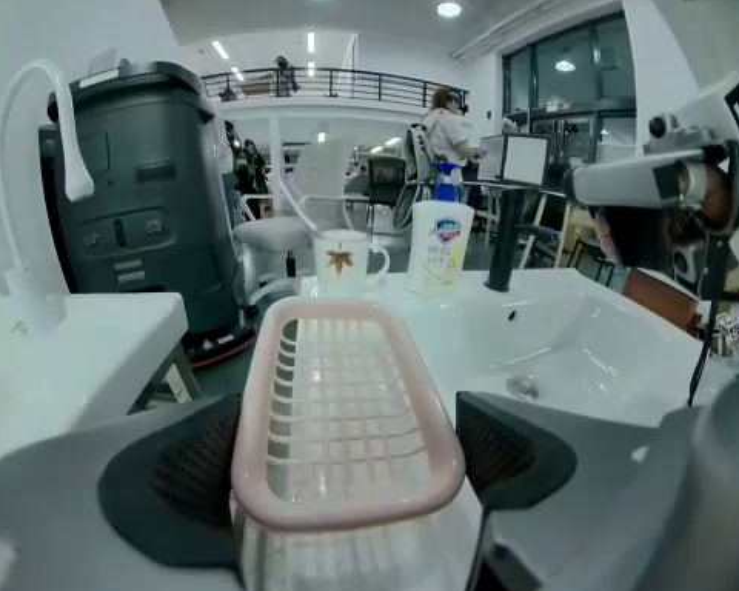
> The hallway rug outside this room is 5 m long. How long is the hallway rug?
5 m
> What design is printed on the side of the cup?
A reddish-brown maple leaf
> distance camera the mug near <345, 263>
Estimated at 289 mm.
> In this picture, how far from the camera is pixel <494, 362>?
I'd estimate 400 mm.
> How far does pixel <558, 302> lie from the point of view of this shot?
It's 388 mm away.
> How far do you reckon the mug near <345, 263> is from pixel <494, 362>?
That's roughly 328 mm.
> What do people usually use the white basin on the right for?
Washing hands or other items
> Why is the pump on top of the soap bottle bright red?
The pump on the bottle is actually blue, not red.
